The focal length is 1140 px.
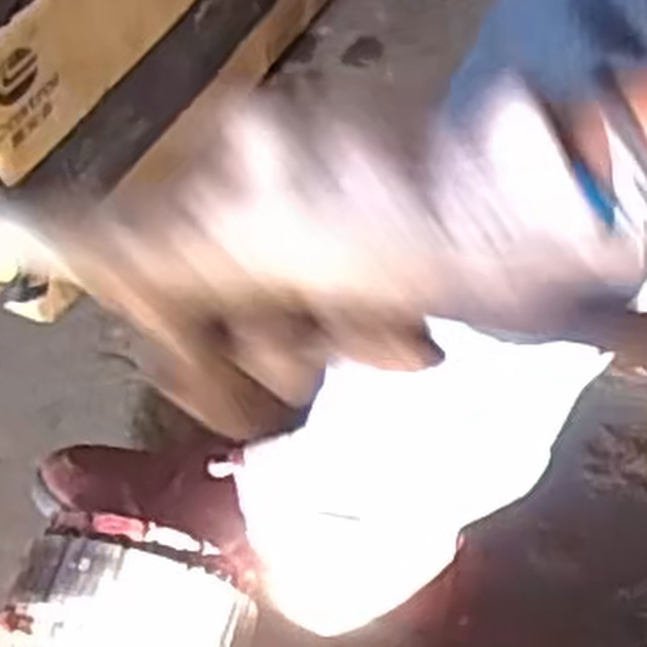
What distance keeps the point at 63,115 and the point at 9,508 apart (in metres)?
0.240

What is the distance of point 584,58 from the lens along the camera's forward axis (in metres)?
0.451

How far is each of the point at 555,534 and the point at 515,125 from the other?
0.414m

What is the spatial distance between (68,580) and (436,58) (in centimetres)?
48.1

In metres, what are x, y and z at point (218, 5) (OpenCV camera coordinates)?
(-0.066, -0.200, 0.701)

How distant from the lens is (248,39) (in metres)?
0.769

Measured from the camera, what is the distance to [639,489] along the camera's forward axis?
0.685m

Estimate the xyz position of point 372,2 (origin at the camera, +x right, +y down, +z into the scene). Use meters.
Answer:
(0.038, -0.249, 0.864)

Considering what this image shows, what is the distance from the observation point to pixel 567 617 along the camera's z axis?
25.30 inches

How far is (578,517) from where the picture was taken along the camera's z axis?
2.198ft

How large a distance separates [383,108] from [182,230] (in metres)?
0.546

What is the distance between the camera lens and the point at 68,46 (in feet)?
1.907

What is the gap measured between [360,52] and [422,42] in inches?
1.95

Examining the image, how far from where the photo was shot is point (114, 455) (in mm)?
645

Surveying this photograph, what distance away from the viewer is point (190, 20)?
0.688 m

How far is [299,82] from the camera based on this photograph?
0.821 meters

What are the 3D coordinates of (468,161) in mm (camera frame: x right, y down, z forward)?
(37, -41, 286)
